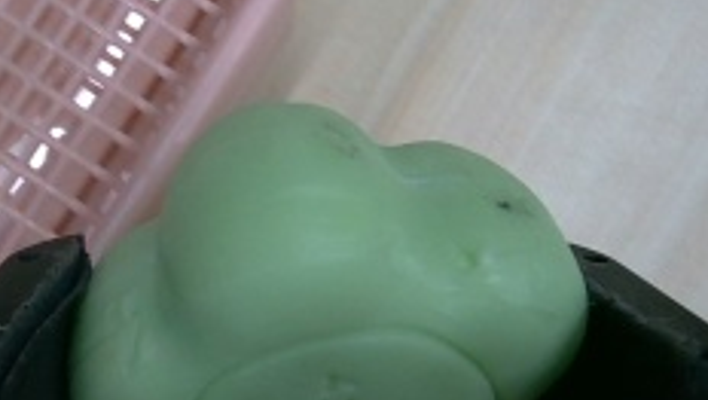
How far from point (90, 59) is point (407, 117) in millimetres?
86

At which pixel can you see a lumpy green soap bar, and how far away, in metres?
[328,337], 0.068 metres

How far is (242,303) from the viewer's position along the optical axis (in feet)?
0.212

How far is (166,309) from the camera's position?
6.9 centimetres

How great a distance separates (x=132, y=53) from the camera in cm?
16.6

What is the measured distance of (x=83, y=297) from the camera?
3.11 inches

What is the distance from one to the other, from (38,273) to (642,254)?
0.547ft

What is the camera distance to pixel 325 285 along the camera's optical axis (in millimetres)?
65

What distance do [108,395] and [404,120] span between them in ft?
0.426

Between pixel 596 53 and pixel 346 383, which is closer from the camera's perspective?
pixel 346 383

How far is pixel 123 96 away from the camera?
0.542ft

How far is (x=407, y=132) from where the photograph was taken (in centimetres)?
18.6

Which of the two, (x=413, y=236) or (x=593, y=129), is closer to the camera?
(x=413, y=236)

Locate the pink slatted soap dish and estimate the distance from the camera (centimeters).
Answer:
[32, 68], 15.9 centimeters

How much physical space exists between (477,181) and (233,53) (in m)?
0.081

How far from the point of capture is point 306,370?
0.227ft

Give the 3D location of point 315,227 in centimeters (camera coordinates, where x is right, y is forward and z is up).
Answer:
(-0.4, 6.5, -0.3)

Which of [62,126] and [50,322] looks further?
[62,126]

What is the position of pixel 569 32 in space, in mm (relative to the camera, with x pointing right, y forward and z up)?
(58, 197, 46)
